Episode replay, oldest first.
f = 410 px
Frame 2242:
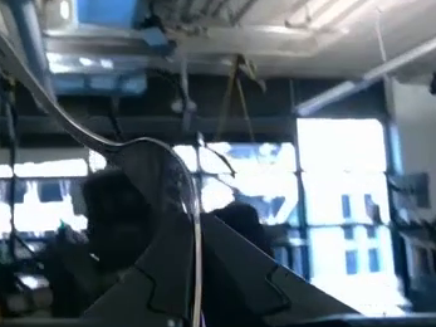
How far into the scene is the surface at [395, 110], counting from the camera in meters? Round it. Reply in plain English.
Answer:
Close to 5.0 m.
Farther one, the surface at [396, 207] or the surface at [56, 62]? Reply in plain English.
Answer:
Probably the surface at [396, 207].
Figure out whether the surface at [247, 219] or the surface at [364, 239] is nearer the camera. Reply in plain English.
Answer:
The surface at [247, 219] is nearer the lens.
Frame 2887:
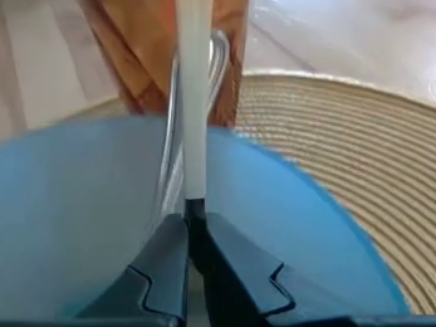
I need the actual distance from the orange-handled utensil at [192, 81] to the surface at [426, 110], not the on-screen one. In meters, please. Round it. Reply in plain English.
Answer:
It comes to 0.2 m.
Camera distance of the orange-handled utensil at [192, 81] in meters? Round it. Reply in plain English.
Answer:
I'd say 0.1 m.
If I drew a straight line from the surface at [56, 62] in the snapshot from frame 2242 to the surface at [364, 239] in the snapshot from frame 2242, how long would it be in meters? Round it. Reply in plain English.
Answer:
roughly 3.8 m
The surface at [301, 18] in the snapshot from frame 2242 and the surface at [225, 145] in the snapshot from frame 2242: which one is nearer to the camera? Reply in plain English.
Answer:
The nearer one is the surface at [301, 18] in the snapshot from frame 2242.
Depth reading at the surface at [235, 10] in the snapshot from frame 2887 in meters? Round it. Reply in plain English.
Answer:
Somewhere near 0.2 m.
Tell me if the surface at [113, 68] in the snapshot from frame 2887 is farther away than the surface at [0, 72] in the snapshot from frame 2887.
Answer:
no
